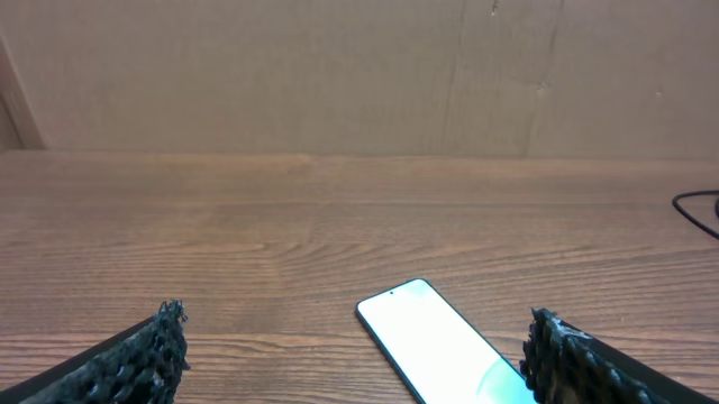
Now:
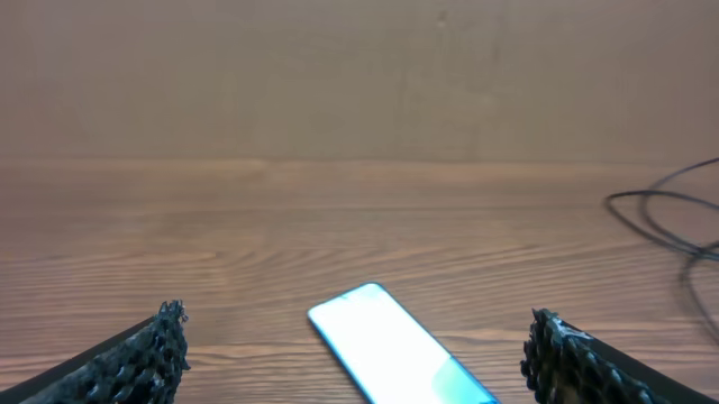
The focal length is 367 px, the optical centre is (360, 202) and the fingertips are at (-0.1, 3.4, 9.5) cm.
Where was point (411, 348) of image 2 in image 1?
[460, 347]
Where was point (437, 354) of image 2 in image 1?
[486, 354]
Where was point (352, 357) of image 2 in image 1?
[397, 353]
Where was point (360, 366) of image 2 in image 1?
[407, 362]
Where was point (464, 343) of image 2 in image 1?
[515, 345]
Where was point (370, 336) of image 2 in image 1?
[417, 332]
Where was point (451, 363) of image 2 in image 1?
[501, 364]
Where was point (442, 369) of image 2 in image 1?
[491, 370]
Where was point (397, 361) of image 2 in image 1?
[445, 359]
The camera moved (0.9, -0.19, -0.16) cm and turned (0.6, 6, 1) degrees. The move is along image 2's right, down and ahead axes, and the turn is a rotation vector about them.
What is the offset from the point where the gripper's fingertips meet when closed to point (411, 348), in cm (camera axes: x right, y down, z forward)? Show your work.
In image 1: (460, 347)
Lens distortion: small
With the camera's turn undone = (460, 347) rotated by (-0.6, -6, -1) degrees = (423, 347)
Shift in x = 423 − 411 = 12 px
Pixels from centre = 423 − 360 = 63 px
Depth = (focal length × move right − pixels from centre × move ahead) ÷ shift = (367 × 0.9 − 63 × (-0.16)) ÷ 12 = (330.3 − (-10.08)) ÷ 12 = 340.38 ÷ 12 = 28.4 cm
Right of the camera = (x − centre x) × depth ÷ focal length = (411 − 360) × 28.4 ÷ 367 = 3.9 cm
Down from the camera = (y − centre y) × depth ÷ focal length = (348 − 202) × 28.4 ÷ 367 = 11.3 cm
From the fingertips = (right, down, depth) − fingertips = (3.9, 11.3, 28.4) − (-0.1, 3.4, 9.5) = (4.0, 7.9, 18.9) cm
Is that point where the fingertips would close? no
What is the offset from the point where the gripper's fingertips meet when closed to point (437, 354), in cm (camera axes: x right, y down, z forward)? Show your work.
In image 1: (486, 354)
Lens distortion: small, but the parallax is too slight for a reliable depth
Depth by eye ≈ 28.7 cm
Right of the camera = (x − centre x) × depth ÷ focal length = (437 − 360) × 28.7 ÷ 367 = 6.0 cm
Down from the camera = (y − centre y) × depth ÷ focal length = (354 − 202) × 28.7 ÷ 367 = 11.9 cm
From the fingertips = (right, down, depth) − fingertips = (6.0, 11.9, 28.7) − (-0.1, 3.4, 9.5) = (6.1, 8.5, 19.2) cm
Is that point where the fingertips would close? no
